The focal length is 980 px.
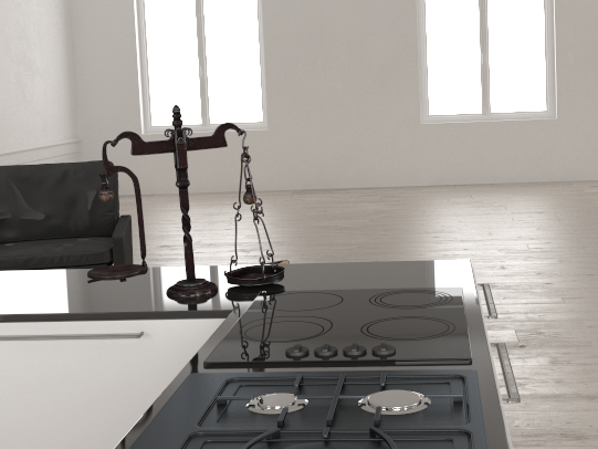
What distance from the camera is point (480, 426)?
1.46m

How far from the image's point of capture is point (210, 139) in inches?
99.4

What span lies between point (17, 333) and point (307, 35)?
10.9 metres

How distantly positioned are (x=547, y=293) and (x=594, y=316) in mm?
665

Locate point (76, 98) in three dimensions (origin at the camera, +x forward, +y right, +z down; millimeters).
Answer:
(13438, -3034, -1722)

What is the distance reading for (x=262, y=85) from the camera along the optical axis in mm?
13209

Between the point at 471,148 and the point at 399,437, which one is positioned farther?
the point at 471,148

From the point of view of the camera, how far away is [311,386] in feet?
5.61

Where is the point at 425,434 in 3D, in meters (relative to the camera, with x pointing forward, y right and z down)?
(1.45, 0.19, 0.31)

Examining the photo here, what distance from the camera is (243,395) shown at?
1684 millimetres

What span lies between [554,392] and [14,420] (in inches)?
104

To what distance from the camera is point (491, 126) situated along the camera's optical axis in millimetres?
12733

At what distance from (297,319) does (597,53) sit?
36.7 ft

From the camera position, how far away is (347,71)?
42.3ft

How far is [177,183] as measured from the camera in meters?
2.51

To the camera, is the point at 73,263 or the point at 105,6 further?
the point at 105,6

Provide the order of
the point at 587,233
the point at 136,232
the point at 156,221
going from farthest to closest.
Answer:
the point at 156,221, the point at 136,232, the point at 587,233

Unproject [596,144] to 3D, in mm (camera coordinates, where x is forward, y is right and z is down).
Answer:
(12582, 3888, -1047)

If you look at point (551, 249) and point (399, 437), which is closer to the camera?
point (399, 437)

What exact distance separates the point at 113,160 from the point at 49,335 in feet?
37.2

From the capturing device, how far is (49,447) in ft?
8.01

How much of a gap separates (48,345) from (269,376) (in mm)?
843

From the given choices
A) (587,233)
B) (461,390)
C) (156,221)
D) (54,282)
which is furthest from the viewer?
(156,221)
